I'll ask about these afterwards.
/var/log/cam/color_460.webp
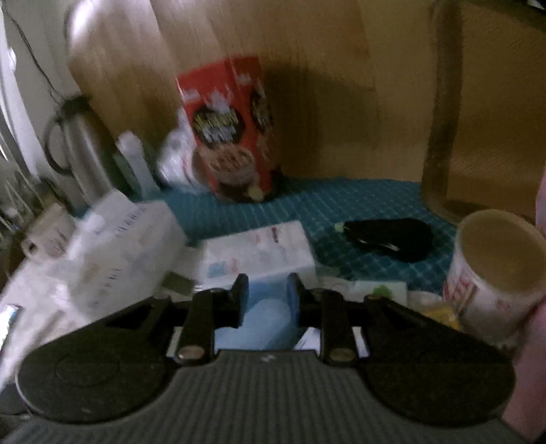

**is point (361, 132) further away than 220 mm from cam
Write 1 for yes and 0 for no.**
1

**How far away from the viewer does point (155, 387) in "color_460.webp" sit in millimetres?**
43

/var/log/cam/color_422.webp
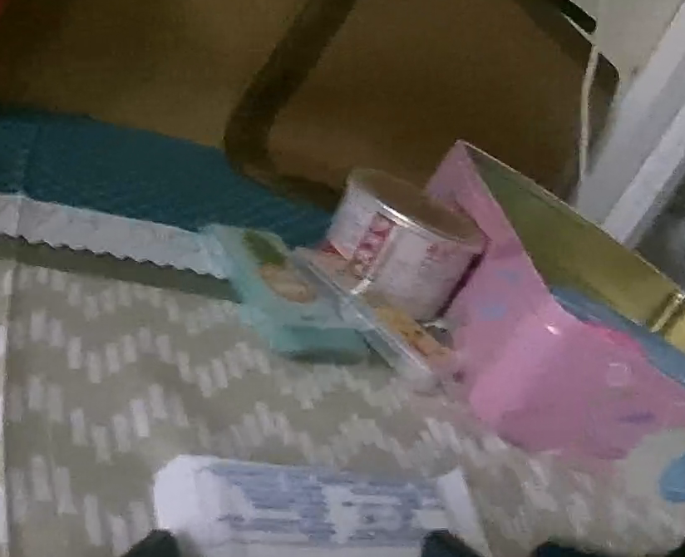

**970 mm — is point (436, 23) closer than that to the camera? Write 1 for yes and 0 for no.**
1

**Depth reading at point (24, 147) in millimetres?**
313

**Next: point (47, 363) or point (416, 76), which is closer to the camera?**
point (47, 363)

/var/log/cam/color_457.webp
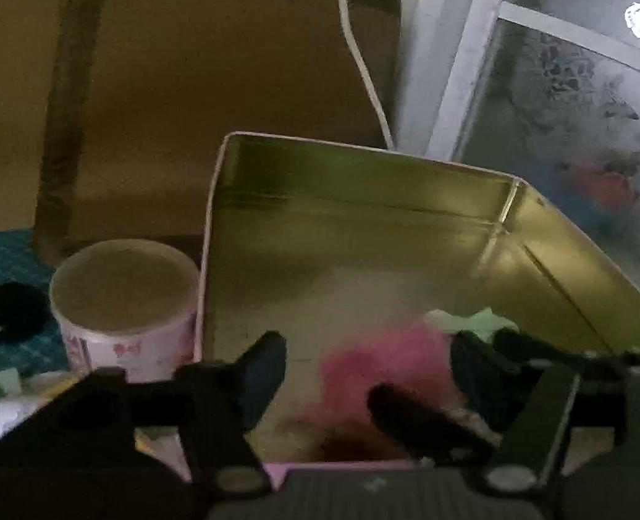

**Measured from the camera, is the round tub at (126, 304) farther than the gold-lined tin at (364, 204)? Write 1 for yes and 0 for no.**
0

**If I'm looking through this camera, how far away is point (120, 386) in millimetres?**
88

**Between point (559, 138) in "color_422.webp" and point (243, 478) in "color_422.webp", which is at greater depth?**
point (559, 138) in "color_422.webp"

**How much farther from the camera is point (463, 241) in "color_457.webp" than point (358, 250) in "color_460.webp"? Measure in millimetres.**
216

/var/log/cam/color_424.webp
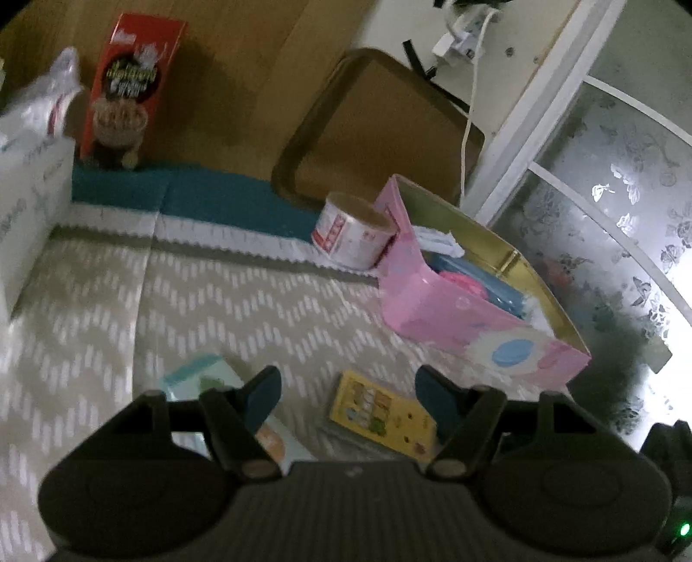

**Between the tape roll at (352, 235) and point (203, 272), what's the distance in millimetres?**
152

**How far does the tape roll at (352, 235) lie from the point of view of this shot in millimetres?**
320

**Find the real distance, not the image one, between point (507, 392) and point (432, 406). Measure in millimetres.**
238

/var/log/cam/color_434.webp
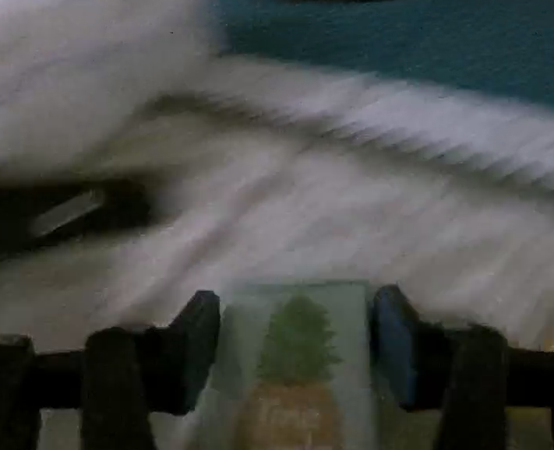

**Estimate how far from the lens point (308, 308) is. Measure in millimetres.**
124

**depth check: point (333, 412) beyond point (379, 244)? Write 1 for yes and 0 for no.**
0

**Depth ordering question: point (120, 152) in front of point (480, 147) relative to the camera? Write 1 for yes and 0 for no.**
0

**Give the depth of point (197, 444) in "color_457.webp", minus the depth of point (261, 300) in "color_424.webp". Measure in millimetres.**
-168

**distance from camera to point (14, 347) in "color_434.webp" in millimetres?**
85

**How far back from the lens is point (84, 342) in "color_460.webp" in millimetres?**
51

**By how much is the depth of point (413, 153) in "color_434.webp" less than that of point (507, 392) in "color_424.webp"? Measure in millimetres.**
134

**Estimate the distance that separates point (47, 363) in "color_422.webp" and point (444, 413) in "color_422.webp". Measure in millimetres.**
171

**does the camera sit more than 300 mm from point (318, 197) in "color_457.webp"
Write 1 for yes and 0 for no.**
1

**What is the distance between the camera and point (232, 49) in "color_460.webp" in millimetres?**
250

